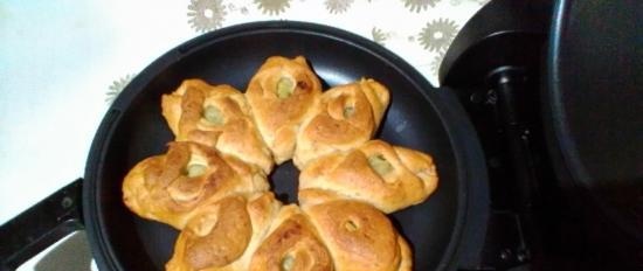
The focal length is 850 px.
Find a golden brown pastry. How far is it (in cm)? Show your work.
Pixel: (186, 182)
Endpoints: (123, 194), (260, 169)
Apparent span = √((260 − 123)² + (194 − 169)²) = 139 px
Real span ≈ 10.0 cm
Depth = focal length × real span ÷ apparent span = 850 × 10.0 ÷ 139 = 61.2 cm
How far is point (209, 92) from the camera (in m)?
0.651
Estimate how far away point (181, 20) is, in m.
0.762
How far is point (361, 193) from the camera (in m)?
0.612
